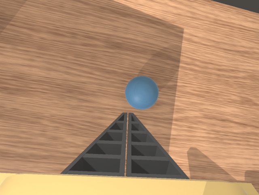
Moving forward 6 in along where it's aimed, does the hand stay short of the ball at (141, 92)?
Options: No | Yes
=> No
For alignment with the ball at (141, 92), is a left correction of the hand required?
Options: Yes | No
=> No
